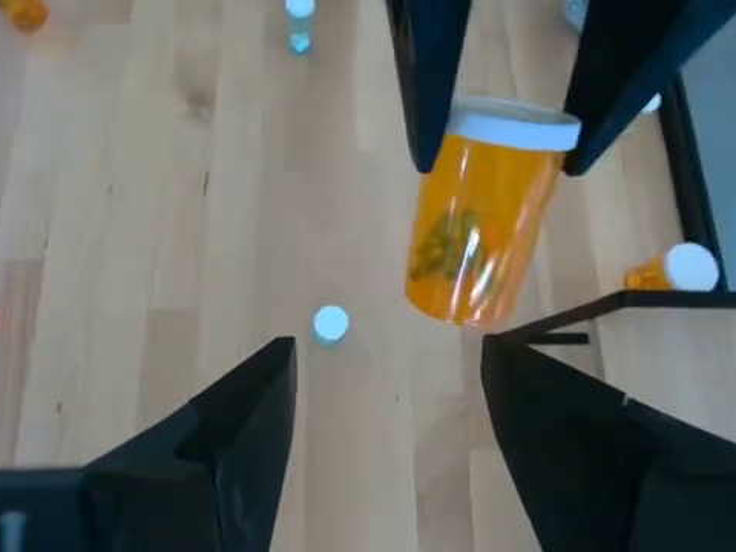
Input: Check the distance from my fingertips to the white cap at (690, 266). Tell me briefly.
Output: Approximately 0.423 m.
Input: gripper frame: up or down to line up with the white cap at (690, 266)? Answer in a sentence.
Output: It's down.
